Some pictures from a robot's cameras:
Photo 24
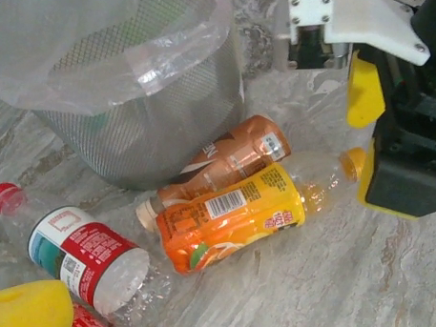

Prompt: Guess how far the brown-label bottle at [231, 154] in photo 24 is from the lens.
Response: 35.8 cm

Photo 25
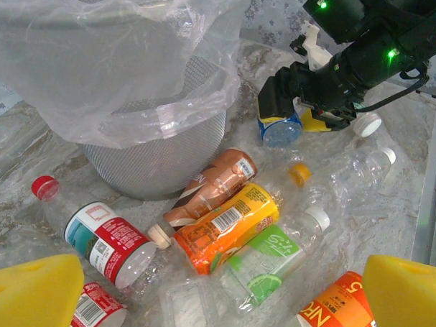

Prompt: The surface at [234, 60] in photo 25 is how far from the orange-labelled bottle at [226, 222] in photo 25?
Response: 17.6 cm

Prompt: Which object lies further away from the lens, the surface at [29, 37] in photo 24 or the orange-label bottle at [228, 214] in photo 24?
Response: the orange-label bottle at [228, 214] in photo 24

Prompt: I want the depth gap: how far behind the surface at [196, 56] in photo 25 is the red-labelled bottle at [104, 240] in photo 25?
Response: 9.3 cm

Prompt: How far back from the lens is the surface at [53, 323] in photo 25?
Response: 8.0 cm

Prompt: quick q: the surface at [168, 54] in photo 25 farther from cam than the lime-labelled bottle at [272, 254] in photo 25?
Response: no

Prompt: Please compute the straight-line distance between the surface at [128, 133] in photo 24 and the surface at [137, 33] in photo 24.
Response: 10.3 cm

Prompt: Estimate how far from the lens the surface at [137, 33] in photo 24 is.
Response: 25.6 cm

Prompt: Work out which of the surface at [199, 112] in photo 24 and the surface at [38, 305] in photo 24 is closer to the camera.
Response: the surface at [38, 305] in photo 24

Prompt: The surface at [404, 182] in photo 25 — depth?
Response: 42.5 cm

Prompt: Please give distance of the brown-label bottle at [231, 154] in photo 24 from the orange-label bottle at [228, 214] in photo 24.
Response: 6.5 cm

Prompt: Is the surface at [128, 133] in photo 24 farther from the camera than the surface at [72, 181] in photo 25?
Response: no

